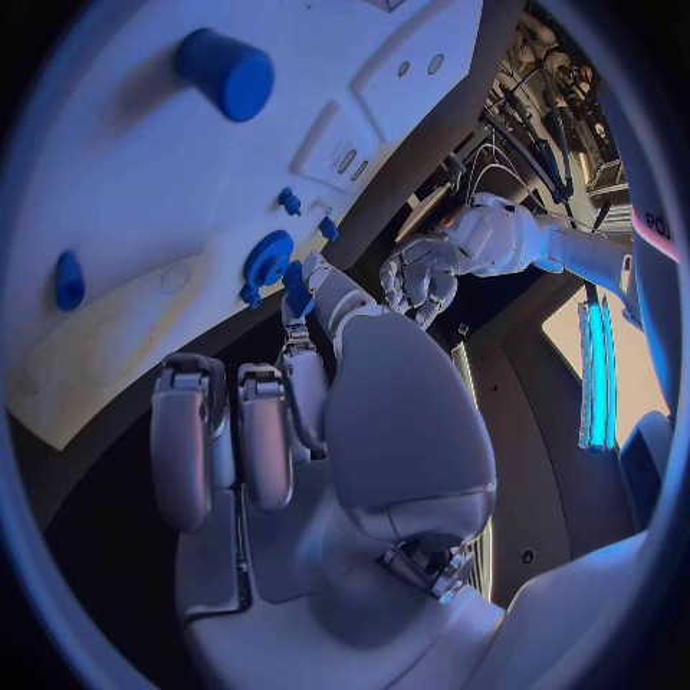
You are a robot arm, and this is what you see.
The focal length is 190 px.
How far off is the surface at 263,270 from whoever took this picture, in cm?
Around 17.8 cm

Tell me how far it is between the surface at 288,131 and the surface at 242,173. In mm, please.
Around 36 mm

